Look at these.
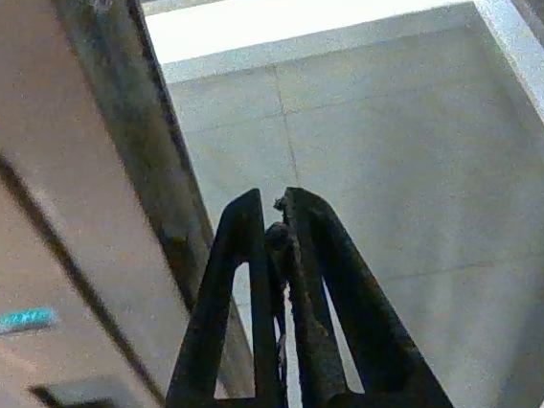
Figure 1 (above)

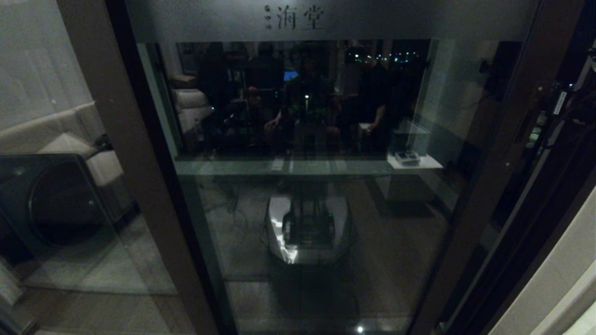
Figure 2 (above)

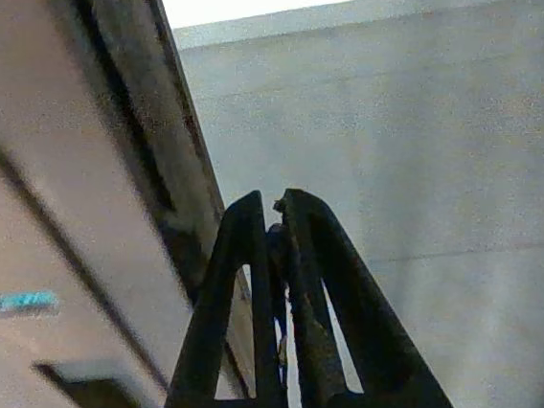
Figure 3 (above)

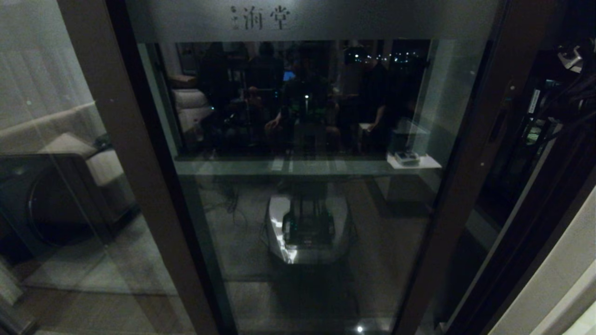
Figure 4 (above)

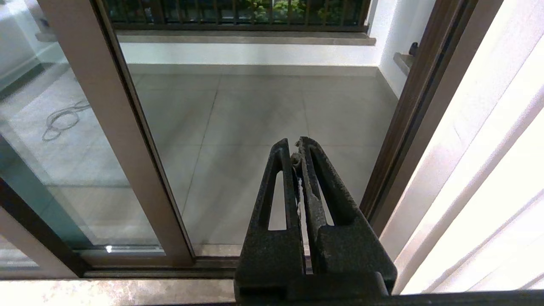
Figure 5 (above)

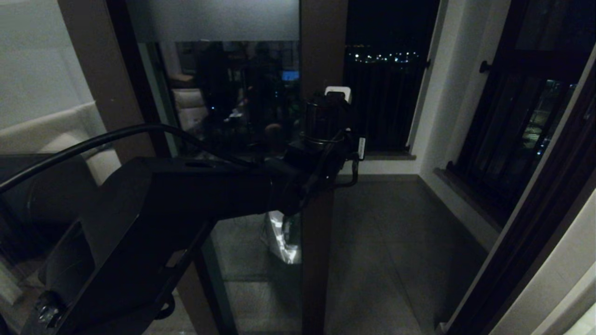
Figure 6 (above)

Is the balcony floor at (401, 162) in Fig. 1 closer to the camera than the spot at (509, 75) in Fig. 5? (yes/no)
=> No
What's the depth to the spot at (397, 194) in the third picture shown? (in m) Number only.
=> 1.39
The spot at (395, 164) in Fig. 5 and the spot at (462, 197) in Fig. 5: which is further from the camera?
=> spot at (395, 164) in Fig. 5
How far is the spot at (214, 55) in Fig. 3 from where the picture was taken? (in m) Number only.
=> 1.71
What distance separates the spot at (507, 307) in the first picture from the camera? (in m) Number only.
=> 1.23
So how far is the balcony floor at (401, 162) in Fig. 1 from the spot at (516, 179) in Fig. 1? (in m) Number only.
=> 0.25
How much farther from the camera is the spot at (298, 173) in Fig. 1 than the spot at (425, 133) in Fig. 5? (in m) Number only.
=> 0.94
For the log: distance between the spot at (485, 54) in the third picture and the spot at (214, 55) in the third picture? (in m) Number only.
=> 0.70
